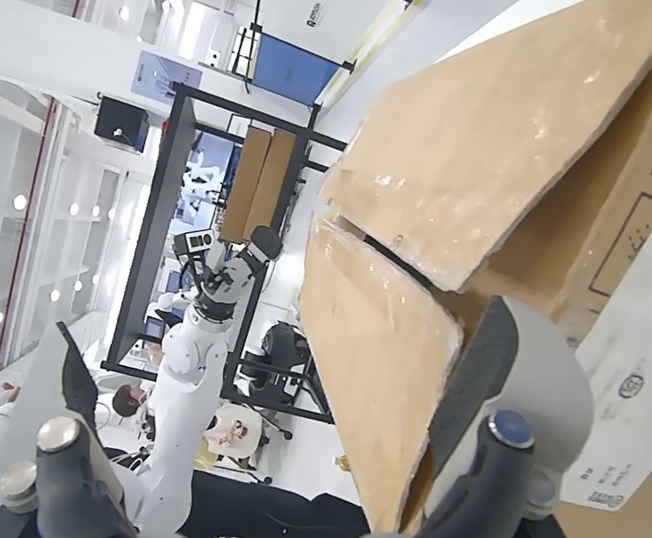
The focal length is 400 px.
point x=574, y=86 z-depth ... 15.0 cm
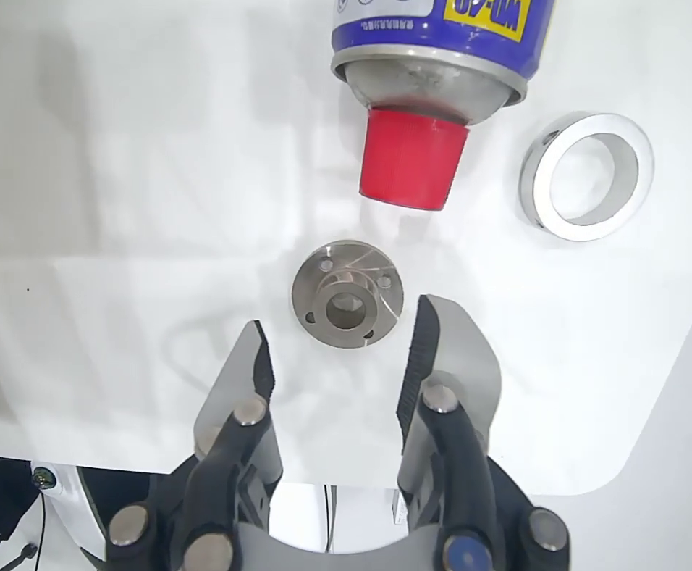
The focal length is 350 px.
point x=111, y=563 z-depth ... 6.1 cm
